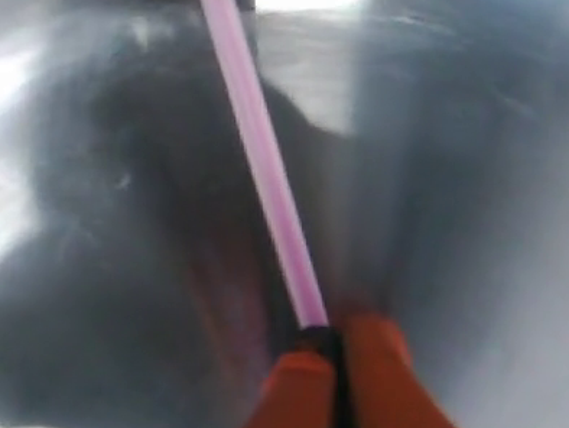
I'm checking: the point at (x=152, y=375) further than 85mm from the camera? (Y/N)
Y
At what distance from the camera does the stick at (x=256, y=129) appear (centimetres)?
12.0cm
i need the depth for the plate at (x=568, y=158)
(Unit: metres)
0.120m
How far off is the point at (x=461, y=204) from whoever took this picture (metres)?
0.121m
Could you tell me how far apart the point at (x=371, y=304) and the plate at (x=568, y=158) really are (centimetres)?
4.2cm
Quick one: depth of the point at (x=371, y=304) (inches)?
4.9in
